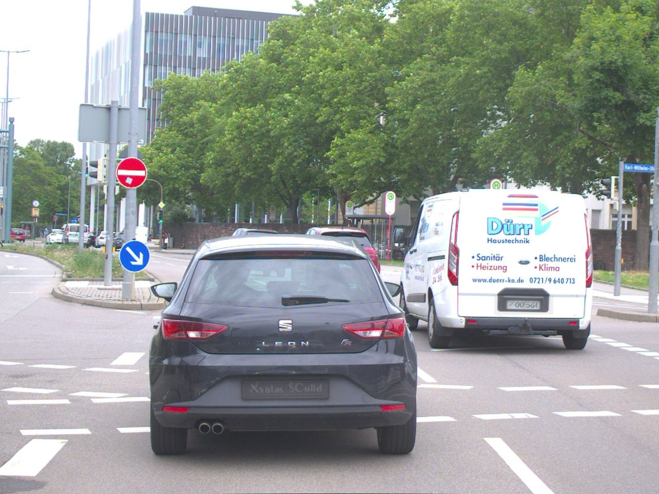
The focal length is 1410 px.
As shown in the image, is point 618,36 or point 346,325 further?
point 618,36

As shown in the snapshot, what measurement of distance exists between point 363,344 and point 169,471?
1.40 meters

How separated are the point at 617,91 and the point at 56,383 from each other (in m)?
37.8

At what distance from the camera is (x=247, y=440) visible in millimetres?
8113

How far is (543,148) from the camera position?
71.0m

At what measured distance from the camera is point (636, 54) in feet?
160

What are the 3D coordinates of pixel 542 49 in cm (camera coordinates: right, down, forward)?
(1153, -1063, 7646)

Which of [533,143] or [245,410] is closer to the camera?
[245,410]

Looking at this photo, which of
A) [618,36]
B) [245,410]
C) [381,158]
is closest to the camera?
[245,410]

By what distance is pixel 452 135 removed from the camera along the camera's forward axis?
76.5 metres

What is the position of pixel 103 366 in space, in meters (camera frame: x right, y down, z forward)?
(-2.53, 1.32, 15.79)

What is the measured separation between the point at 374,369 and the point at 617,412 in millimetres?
4660

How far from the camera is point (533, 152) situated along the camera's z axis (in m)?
70.8

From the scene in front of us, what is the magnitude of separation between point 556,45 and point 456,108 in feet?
20.7

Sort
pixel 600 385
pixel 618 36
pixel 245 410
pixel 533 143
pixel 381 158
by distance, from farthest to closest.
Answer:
1. pixel 381 158
2. pixel 533 143
3. pixel 618 36
4. pixel 600 385
5. pixel 245 410

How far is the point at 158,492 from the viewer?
27.5 ft

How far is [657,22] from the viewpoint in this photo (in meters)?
50.1

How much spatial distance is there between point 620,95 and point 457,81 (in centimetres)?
2763

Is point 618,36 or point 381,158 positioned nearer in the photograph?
point 618,36

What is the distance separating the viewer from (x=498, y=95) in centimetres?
7312

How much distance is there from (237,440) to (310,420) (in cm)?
44

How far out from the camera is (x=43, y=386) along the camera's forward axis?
1379cm

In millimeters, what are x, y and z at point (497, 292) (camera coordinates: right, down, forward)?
(1938, 524, 16300)
